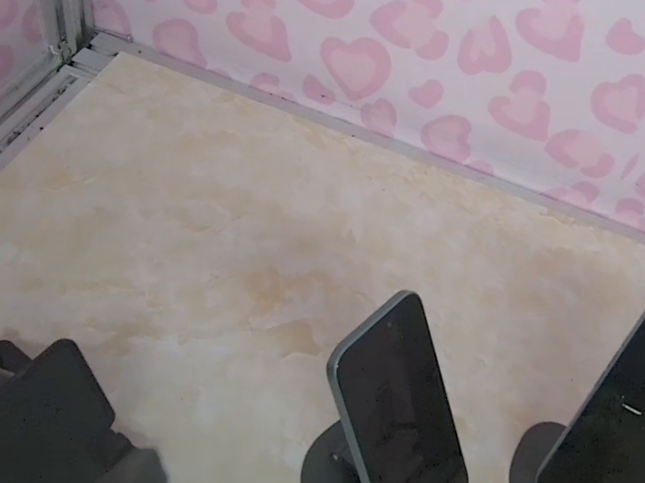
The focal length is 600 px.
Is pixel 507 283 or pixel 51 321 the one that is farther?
pixel 507 283

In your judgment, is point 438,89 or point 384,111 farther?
point 384,111

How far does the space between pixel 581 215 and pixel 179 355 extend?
0.412 meters

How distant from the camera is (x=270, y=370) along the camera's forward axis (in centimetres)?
47.1

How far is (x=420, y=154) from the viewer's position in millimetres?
635

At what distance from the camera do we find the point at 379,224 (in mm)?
560

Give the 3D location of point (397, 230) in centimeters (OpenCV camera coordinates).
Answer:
(7.3, -1.1, 56.0)

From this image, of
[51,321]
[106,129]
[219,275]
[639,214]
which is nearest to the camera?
[51,321]

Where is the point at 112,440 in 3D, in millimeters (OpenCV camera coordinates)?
(-119, 107, 413)

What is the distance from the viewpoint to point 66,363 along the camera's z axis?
0.364 metres

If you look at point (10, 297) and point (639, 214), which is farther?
point (639, 214)

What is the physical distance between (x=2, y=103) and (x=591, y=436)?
58.8cm

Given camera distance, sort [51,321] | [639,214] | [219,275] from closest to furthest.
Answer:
[51,321], [219,275], [639,214]

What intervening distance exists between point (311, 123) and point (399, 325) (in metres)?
0.318

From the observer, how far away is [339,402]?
1.088 feet

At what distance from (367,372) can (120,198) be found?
11.55 inches

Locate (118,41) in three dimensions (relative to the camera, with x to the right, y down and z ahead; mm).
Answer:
(-212, -205, 672)

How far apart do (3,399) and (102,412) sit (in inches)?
2.35

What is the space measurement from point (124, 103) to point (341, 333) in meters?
0.295

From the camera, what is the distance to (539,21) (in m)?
0.501

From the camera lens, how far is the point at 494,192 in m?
0.604

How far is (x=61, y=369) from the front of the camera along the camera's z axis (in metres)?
0.363

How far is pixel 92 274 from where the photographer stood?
1.633ft
